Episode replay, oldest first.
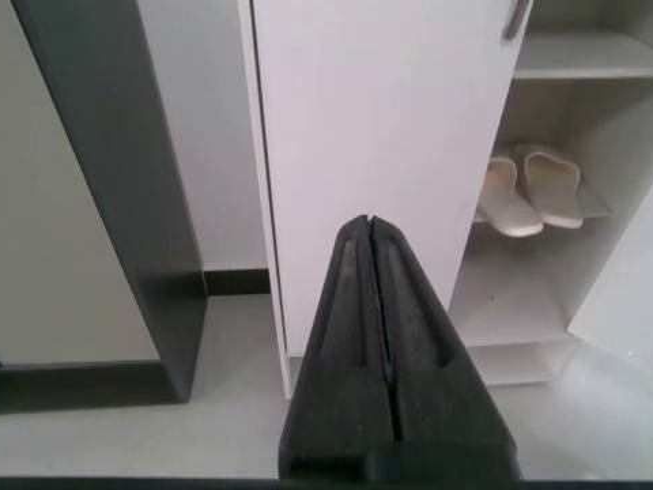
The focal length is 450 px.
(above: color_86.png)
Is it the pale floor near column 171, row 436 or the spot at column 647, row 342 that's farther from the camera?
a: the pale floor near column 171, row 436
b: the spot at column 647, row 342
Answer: a: the pale floor near column 171, row 436
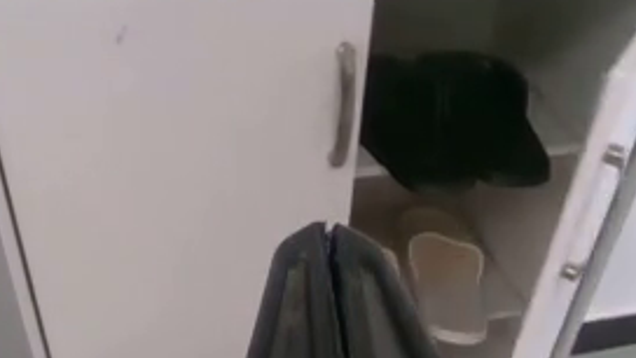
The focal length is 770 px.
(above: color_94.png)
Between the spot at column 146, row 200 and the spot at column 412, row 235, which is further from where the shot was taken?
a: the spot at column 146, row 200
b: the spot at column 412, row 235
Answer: b: the spot at column 412, row 235
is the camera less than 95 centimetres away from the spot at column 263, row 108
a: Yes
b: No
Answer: a: Yes
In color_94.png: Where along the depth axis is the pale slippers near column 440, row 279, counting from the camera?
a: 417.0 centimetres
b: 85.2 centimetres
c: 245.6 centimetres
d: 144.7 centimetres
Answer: b: 85.2 centimetres
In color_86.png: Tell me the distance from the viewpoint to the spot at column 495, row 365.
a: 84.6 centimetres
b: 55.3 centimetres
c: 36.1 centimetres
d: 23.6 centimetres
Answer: a: 84.6 centimetres
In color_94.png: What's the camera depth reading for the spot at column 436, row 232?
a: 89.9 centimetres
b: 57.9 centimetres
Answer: a: 89.9 centimetres
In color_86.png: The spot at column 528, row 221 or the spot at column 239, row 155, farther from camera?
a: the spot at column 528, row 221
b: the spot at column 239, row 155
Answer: b: the spot at column 239, row 155
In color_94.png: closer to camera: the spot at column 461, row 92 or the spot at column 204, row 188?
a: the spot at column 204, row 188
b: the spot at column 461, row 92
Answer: a: the spot at column 204, row 188
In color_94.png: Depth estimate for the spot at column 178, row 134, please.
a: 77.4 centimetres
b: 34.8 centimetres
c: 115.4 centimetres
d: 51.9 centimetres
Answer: d: 51.9 centimetres
